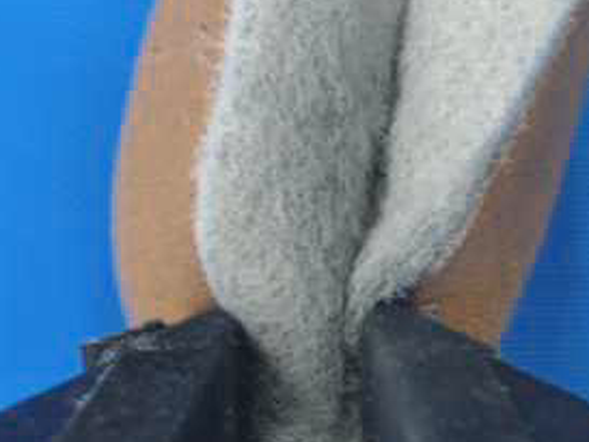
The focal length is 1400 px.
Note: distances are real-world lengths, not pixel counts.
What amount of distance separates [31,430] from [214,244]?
2.09 inches

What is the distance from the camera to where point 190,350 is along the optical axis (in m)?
0.13

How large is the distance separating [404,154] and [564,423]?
0.208 feet

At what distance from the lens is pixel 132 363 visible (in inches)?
4.89

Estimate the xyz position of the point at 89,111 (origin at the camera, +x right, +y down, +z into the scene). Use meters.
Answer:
(-0.027, -0.015, 0.190)

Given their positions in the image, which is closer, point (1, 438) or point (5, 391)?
point (1, 438)

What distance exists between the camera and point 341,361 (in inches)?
6.16

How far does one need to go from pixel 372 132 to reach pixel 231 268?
23mm

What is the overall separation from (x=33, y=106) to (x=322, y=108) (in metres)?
0.05

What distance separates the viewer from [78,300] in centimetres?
19.0

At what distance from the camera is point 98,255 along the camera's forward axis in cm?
18.9

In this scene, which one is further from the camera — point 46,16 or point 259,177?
point 46,16

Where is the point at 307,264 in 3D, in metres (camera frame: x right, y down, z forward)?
(0.001, 0.005, 0.154)

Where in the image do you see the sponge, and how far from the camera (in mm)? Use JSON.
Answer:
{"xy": [372, 113], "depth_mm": 160}

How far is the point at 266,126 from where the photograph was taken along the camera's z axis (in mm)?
154

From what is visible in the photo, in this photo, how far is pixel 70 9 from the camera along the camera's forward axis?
18.8 cm

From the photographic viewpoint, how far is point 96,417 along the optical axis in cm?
10.6

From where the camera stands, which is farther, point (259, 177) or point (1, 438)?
point (259, 177)
